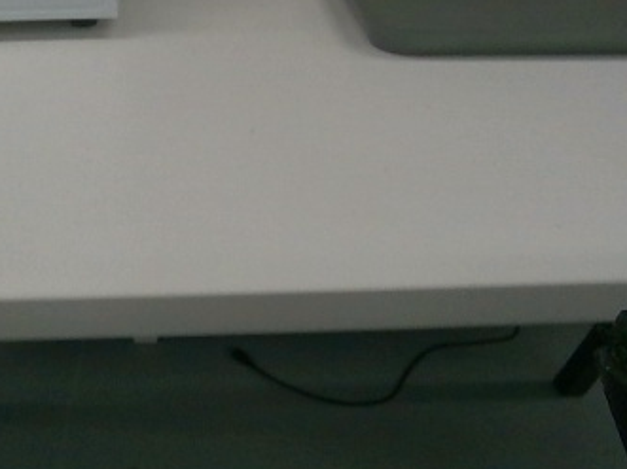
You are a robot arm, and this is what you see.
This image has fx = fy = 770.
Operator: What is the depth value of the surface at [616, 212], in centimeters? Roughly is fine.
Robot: 34 cm
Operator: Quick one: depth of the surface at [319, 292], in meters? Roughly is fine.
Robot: 0.28 m
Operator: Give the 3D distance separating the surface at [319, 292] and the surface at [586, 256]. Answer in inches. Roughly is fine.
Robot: 4 in
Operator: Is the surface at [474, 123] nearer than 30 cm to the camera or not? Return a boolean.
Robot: false
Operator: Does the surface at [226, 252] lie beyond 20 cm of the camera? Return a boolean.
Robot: true
